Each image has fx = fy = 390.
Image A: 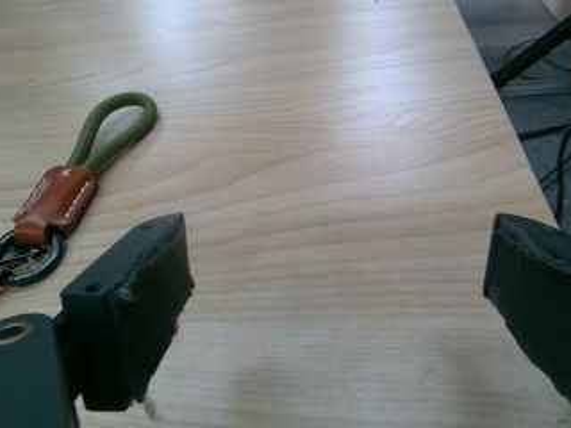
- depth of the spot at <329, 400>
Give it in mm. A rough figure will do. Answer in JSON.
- {"answer_mm": 109}
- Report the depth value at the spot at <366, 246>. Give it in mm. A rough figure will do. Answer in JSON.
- {"answer_mm": 141}
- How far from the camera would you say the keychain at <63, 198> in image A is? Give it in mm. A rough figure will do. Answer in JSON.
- {"answer_mm": 172}
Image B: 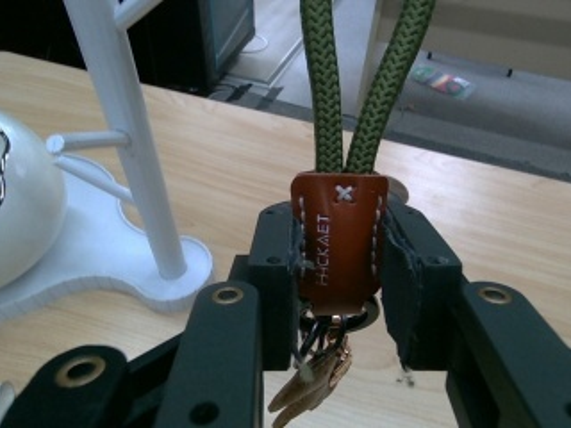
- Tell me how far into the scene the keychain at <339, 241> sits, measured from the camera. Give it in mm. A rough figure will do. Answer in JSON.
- {"answer_mm": 86}
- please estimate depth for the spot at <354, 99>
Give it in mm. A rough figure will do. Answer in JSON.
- {"answer_mm": 1621}
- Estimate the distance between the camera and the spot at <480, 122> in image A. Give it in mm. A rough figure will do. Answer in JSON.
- {"answer_mm": 176}
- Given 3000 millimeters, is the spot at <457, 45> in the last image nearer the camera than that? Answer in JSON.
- {"answer": true}
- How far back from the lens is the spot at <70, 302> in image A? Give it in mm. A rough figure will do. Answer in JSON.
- {"answer_mm": 66}
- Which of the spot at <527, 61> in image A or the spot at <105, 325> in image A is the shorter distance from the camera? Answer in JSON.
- {"answer": "spot at <105, 325> in image A"}
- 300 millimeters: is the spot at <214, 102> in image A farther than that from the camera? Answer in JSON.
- {"answer": false}
